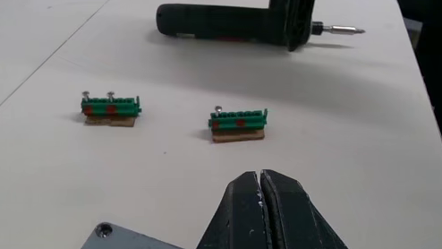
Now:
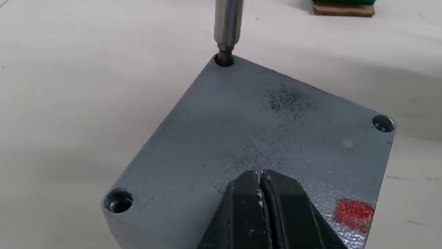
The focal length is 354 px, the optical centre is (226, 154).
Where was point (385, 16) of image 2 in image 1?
[273, 137]
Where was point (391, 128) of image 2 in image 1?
out of view
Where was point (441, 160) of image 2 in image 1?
out of view
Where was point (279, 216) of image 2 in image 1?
on the gripper
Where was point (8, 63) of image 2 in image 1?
out of view
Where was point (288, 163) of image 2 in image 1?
out of view
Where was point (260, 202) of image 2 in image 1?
on the gripper
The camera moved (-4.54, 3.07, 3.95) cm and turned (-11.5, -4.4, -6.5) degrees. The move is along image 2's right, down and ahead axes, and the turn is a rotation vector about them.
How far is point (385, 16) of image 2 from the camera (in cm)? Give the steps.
Same point in image 1: (273, 137)
Lens distortion: small
Without the rotation = (273, 137) rotated by (11.5, 4.4, 6.5) degrees = (309, 71)
Shift in x = 309 - 385 = -76 px
Pixels from centre = 309 - 226 = 83 px
Depth = (focal length * move right - pixels from centre * move ahead) / shift = (354 * (-4.54) - 83 * 3.95) / (-76) = (-1607.16 - 327.85) / (-76) = -1935.01 / (-76) = 25.5 cm
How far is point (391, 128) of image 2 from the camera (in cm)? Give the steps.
Same point in image 1: out of view, so can't triangulate
Estimated depth ~ 12.2 cm
